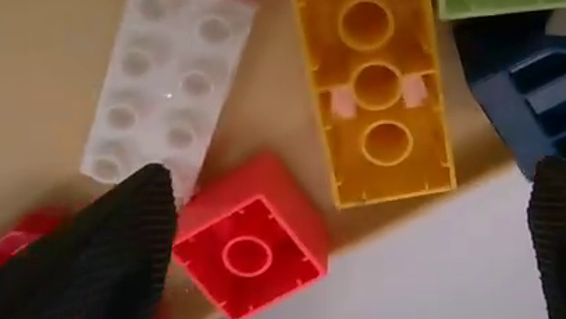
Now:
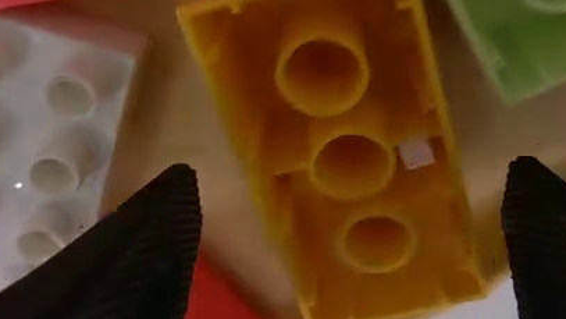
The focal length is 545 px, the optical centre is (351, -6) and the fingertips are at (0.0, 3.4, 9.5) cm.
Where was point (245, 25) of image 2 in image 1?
out of view
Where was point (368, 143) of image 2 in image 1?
[387, 72]
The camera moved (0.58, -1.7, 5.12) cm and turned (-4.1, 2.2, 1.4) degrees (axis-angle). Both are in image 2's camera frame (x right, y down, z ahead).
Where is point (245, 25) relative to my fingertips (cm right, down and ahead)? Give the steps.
Same point in image 1: out of view, so can't triangulate
Depth by eye ≈ 8.7 cm
Right of the camera = (x - centre x) * depth / focal length = (245 - 351) * 8.7 / 545 = -1.7 cm
Down from the camera = (y - centre y) * depth / focal length = (25 - (-6)) * 8.7 / 545 = 0.5 cm
Offset = (right, down, depth) - fingertips = (-1.7, 0.5, 8.7) - (0.0, 3.4, 9.5) = (-1.7, -2.9, -0.8) cm
Would the fingertips close on that exact spot? no
